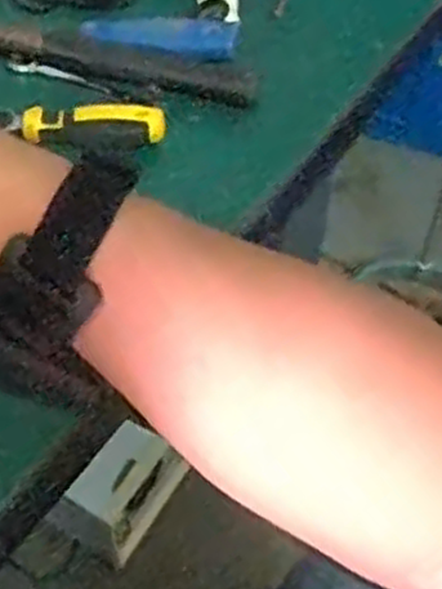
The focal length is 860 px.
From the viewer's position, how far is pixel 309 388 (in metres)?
0.289

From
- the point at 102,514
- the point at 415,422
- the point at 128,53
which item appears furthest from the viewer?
the point at 102,514

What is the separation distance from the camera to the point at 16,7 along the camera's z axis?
61.8 cm

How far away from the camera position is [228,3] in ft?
1.930

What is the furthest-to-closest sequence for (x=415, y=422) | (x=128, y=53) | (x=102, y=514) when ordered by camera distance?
1. (x=102, y=514)
2. (x=128, y=53)
3. (x=415, y=422)

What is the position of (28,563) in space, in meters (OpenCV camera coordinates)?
(-0.134, 0.188, 0.608)

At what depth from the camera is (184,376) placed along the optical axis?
29.2 cm

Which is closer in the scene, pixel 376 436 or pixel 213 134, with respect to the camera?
pixel 376 436

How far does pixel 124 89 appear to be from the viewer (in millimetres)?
561

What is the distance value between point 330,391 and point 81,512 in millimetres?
382

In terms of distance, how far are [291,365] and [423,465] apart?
54mm

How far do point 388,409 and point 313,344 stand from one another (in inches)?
1.27

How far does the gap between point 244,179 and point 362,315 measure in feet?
0.968

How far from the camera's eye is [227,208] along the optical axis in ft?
1.885

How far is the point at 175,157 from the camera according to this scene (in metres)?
0.570

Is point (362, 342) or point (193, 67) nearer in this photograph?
point (362, 342)

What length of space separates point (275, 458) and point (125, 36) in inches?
14.10

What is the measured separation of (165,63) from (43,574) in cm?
36.1

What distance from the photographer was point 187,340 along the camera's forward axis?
0.946 feet

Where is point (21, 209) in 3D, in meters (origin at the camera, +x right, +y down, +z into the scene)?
(-0.065, -0.028, 0.279)

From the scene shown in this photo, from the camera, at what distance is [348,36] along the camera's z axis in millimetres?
691

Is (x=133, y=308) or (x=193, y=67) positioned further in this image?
(x=193, y=67)

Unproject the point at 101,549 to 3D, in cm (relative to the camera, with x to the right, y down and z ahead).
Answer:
(-8.6, 18.2, 62.2)
